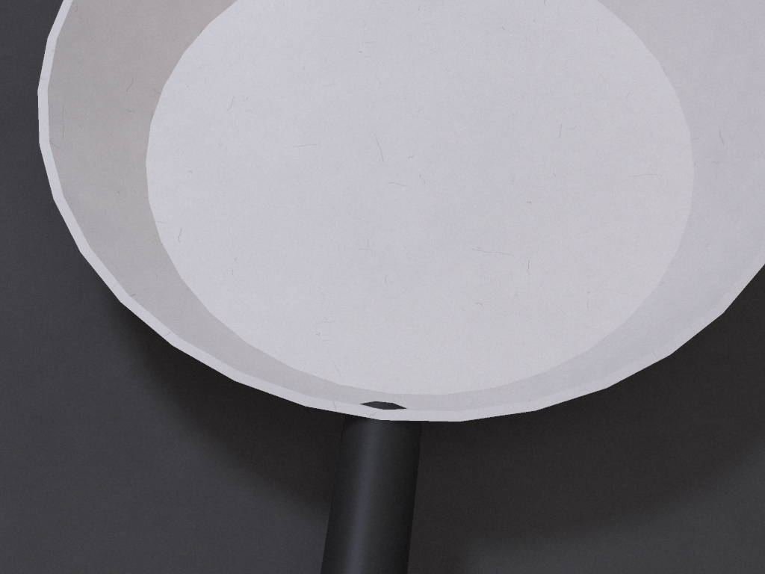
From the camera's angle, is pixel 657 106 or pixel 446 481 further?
pixel 657 106

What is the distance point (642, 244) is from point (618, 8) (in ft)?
0.324

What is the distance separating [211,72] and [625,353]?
18.3 centimetres

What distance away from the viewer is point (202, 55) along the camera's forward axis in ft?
1.525

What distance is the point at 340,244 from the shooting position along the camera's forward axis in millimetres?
426

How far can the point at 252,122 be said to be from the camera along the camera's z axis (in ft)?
1.477

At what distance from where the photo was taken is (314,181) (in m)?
0.438

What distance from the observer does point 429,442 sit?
0.396 meters

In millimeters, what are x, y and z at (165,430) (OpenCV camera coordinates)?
(-66, 44, 398)

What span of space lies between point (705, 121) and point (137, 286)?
7.84 inches

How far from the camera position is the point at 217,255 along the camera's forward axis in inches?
16.68

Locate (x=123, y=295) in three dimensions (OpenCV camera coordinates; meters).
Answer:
(-0.073, 0.002, 0.370)

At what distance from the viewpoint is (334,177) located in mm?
439

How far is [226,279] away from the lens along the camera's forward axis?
419mm

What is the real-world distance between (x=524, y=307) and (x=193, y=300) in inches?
4.11

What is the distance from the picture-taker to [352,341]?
40.8 centimetres

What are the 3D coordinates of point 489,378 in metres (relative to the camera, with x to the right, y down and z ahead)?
(0.033, 0.028, 0.402)

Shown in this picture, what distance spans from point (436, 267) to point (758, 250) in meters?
0.101

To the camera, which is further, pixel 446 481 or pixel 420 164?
pixel 420 164

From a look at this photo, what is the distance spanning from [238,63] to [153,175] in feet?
0.178
